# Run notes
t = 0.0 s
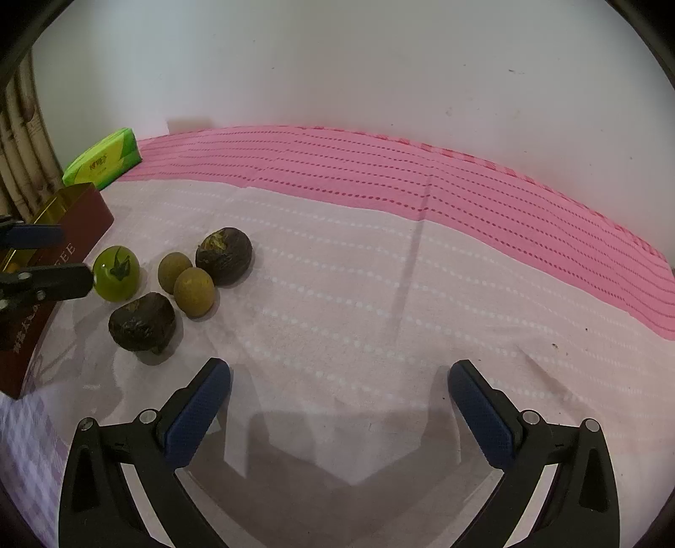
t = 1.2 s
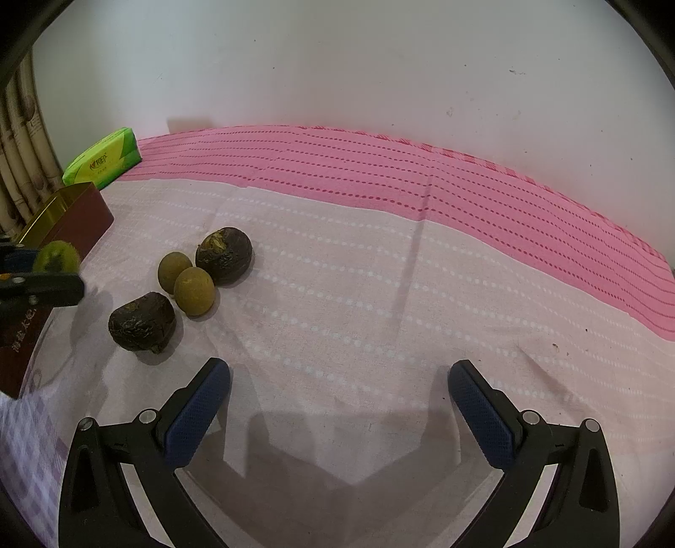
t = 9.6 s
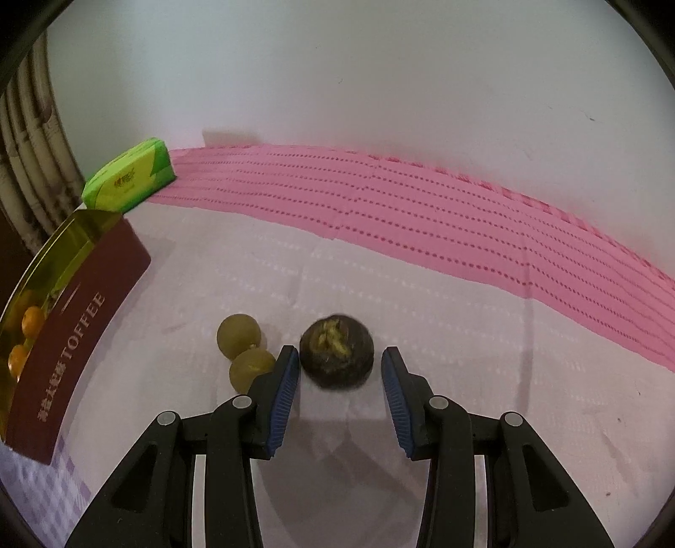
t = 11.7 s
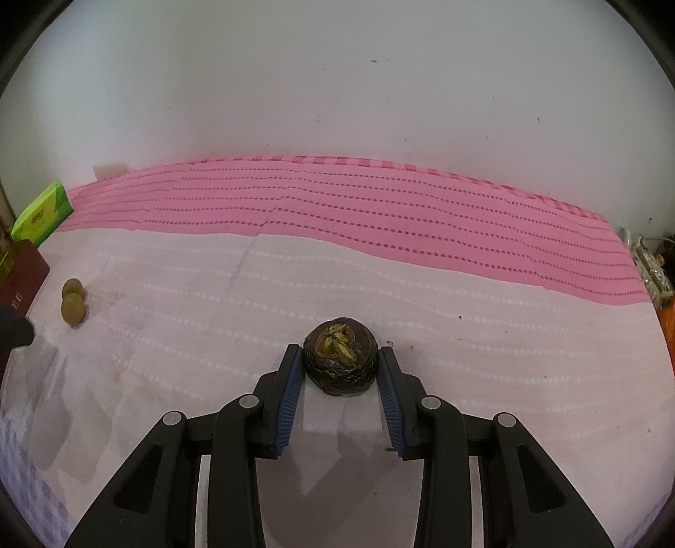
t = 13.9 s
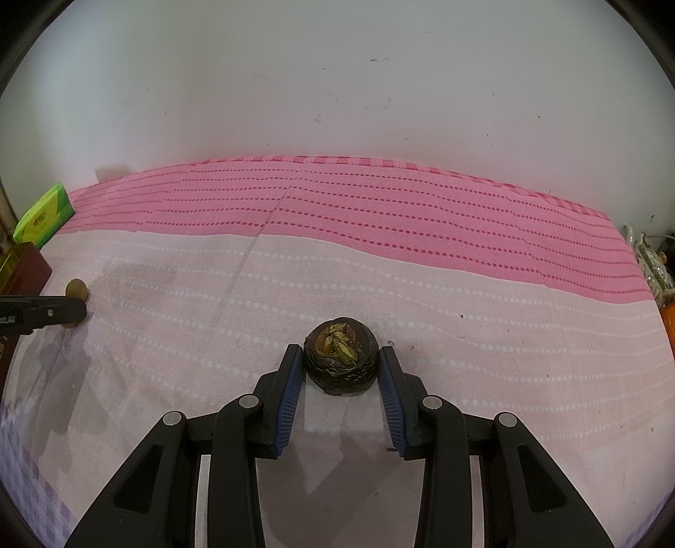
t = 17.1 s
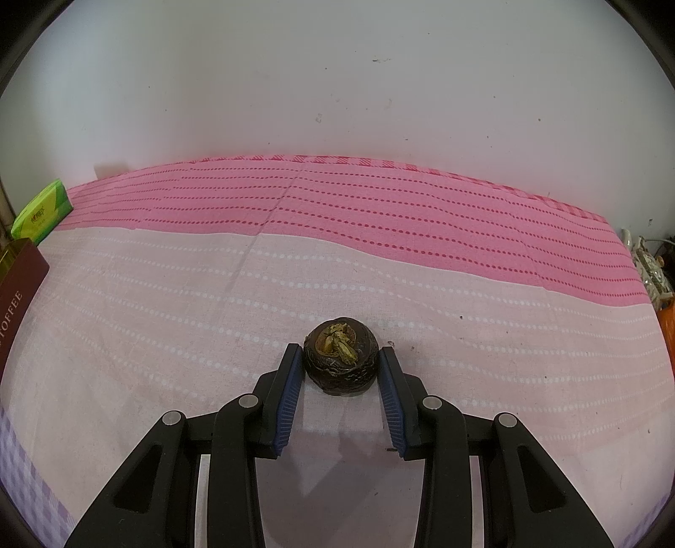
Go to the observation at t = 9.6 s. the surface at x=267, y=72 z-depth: 226 mm
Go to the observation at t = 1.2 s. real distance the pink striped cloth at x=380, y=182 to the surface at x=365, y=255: 86 mm
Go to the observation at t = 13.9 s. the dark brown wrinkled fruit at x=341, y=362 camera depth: 107 mm
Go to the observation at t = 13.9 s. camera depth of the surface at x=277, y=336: 135 mm
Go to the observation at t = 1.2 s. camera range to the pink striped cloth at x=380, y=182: 203 mm
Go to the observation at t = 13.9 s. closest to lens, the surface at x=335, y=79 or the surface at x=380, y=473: The surface at x=380, y=473
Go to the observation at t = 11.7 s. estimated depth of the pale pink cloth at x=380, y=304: 151 mm
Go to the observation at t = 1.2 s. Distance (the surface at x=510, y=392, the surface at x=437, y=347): 48 mm
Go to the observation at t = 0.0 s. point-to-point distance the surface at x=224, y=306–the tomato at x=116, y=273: 78 mm
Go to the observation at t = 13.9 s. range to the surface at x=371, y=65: 193 mm
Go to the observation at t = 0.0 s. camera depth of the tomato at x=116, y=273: 117 mm
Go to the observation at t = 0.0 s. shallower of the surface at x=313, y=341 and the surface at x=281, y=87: The surface at x=313, y=341
